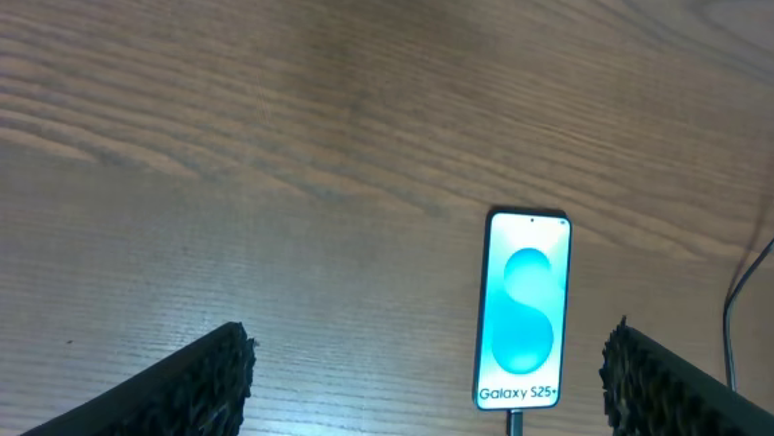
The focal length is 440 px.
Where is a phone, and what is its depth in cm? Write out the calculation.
Location: (528, 233)
Opposite edges: (515, 408), (530, 209)
Size in the image = sqrt((530 - 515)^2 + (408 - 209)^2) = 200 px
Actual size: about 15.8 cm
Depth = focal length * actual size / size in the image = 440 * 15.8 / 200 = 34.8 cm
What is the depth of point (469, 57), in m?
0.352
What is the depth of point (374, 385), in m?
0.322
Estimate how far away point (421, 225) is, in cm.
33.6
